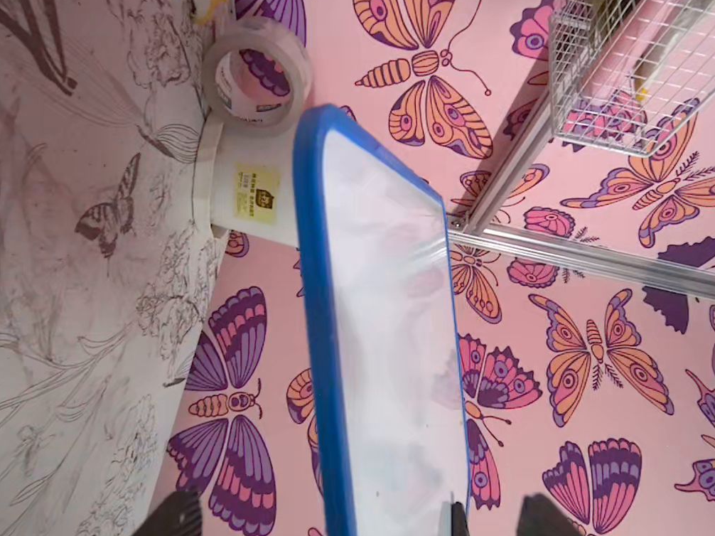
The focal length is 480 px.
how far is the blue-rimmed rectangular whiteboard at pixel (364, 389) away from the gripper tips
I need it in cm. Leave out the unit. 2.9
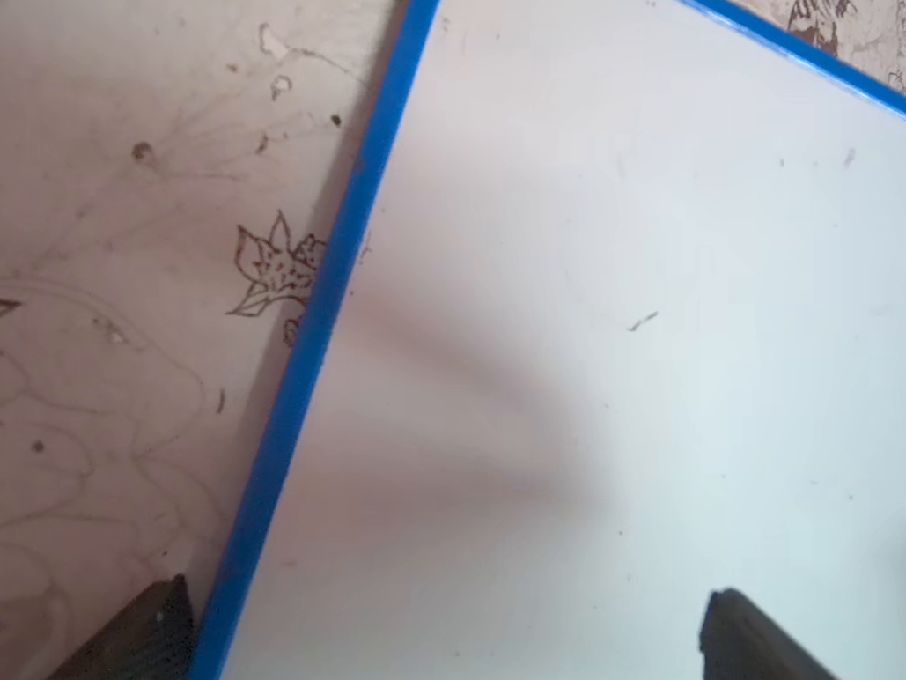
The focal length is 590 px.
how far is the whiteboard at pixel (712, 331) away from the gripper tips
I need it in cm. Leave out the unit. 8.3
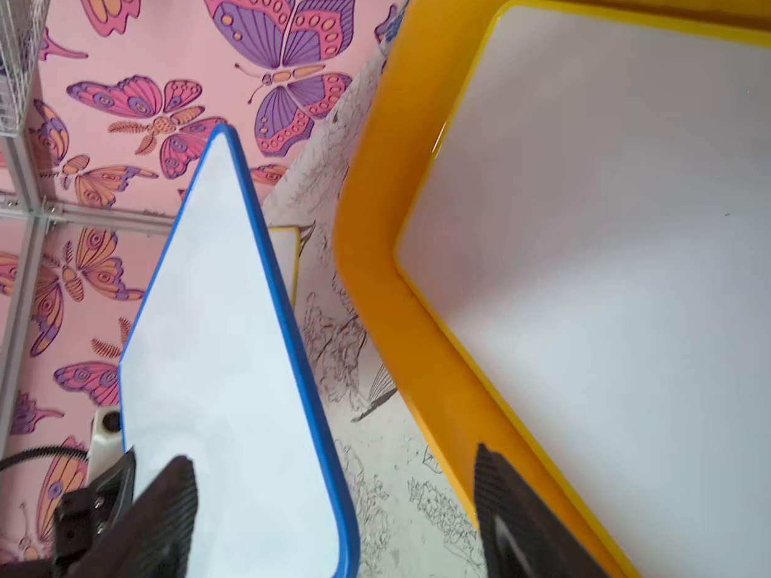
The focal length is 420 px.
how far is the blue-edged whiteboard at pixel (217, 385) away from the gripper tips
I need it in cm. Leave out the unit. 14.2
